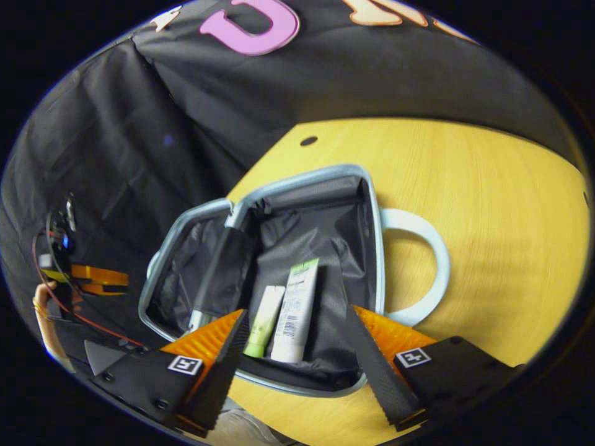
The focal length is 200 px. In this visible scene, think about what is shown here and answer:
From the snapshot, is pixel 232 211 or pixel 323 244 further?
pixel 232 211

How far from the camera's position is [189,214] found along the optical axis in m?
0.401

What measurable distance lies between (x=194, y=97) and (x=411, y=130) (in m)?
0.740

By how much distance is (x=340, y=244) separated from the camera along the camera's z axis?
0.837ft

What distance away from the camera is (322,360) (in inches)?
6.78

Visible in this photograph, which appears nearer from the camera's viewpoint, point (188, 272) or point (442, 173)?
point (442, 173)

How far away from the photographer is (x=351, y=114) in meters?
0.445

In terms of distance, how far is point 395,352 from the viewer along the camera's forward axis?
7.0cm

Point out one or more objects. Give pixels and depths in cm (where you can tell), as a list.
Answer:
- suitcase (303, 179): 29.3 cm
- table (493, 204)

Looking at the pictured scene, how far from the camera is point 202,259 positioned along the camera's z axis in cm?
32.3

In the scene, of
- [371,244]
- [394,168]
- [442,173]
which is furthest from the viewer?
[394,168]

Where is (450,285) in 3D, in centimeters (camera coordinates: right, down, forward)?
(18.1, 8.1, 17.0)

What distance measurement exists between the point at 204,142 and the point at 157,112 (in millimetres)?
283

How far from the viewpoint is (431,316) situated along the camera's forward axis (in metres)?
0.161

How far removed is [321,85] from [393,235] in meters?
0.443

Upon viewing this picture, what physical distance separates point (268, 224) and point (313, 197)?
0.100m

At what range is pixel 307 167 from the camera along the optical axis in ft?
1.439

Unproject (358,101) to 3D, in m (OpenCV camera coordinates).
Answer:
(0.155, -0.346, 0.394)
